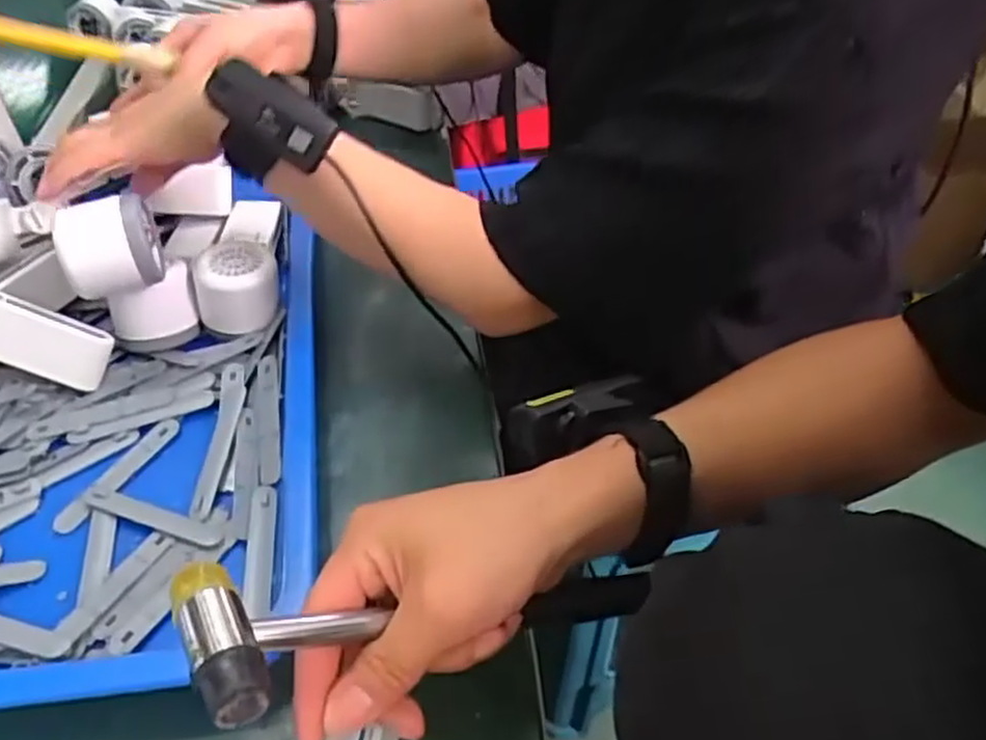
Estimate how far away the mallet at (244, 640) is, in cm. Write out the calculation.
Edges: (171, 596), (642, 605)
Real span ~ 19.4 cm
Apparent span = sqrt((642 - 171)**2 + (605 - 596)**2) = 471 px
Focal length ~ 770 px
Distance = focal length * real span / apparent span = 770 * 19.4 / 471 = 31.7 cm
